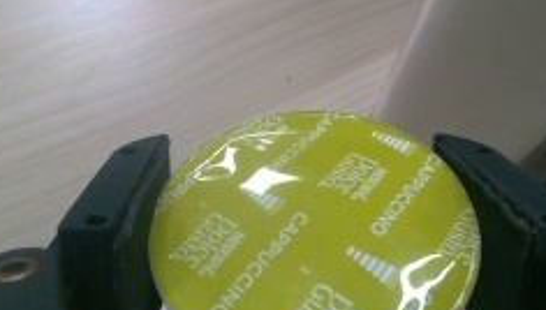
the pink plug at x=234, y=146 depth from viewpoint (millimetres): No pink plug visible
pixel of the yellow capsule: x=315, y=246
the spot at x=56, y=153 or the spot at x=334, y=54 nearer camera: spot at x=56, y=153
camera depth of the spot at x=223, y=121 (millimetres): 232
